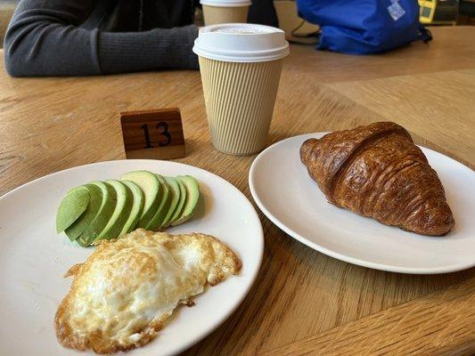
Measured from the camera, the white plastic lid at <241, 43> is 504 mm away.
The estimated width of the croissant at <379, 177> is 81 mm.
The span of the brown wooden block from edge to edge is 64 mm.
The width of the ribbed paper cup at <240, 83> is 75 mm.
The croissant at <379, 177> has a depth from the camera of 454 mm.
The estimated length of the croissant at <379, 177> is 141 mm.
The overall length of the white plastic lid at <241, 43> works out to 88 mm.
